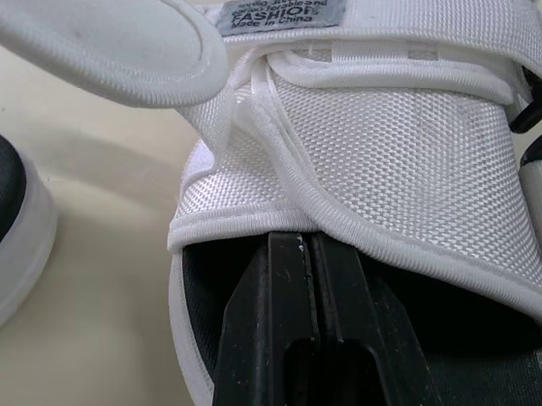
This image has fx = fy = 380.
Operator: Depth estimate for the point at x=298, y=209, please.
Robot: The camera is 0.082 m from the point at x=298, y=209.
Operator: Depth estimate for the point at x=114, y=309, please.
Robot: The camera is 0.116 m from the point at x=114, y=309.
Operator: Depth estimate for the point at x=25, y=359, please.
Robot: The camera is 0.104 m from the point at x=25, y=359.
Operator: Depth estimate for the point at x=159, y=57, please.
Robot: The camera is 0.074 m from the point at x=159, y=57.
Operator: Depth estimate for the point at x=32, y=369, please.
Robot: The camera is 0.102 m from the point at x=32, y=369.
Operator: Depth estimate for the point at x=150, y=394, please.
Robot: The camera is 0.101 m from the point at x=150, y=394.
